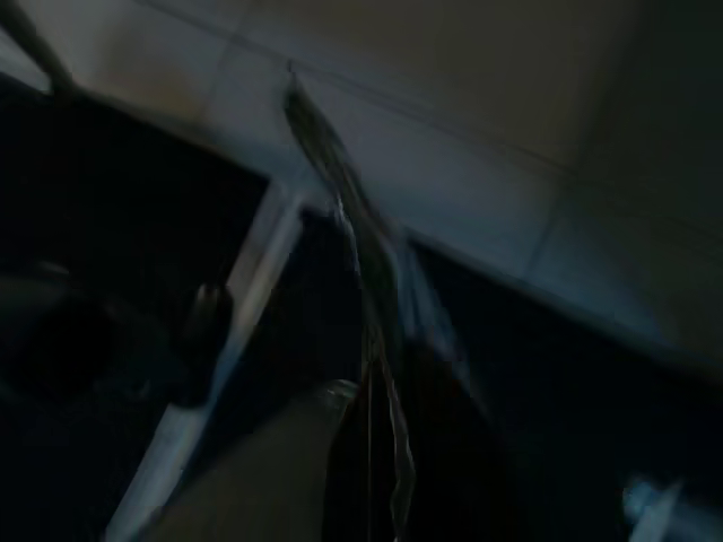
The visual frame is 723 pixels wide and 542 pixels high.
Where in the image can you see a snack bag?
(338,169)

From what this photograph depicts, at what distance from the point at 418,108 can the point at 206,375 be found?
550 millimetres

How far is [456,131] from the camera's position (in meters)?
0.75

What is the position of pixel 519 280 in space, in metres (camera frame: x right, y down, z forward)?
(0.241, 0.023, 0.699)

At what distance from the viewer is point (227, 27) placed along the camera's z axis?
78.5cm

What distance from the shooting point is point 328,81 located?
30.12 inches

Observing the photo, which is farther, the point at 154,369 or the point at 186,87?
the point at 186,87

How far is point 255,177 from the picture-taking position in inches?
29.39

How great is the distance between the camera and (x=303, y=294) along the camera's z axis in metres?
0.72

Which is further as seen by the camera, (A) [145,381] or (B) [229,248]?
(B) [229,248]

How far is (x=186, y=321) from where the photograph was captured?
72.3cm

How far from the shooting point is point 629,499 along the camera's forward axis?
2.126 ft

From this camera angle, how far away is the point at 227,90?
2.532 feet

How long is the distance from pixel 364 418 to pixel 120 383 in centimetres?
48.6

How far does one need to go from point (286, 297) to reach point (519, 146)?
453 mm

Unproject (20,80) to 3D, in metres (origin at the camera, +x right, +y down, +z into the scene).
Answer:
(-0.596, -0.323, 0.799)

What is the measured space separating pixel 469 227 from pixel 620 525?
47.6 cm

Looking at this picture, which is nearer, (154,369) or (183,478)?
(154,369)
